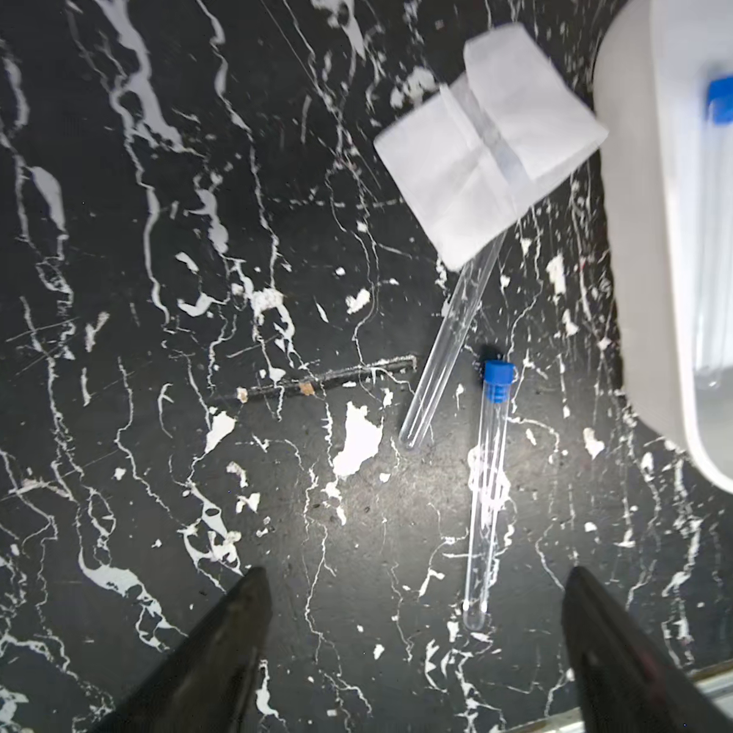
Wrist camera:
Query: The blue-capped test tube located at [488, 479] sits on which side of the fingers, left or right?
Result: right
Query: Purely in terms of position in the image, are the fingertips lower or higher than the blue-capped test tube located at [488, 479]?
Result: lower
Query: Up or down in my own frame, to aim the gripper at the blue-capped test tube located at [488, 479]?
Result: down
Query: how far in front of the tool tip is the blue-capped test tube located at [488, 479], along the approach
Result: 12.8cm
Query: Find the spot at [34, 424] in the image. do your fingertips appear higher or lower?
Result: lower
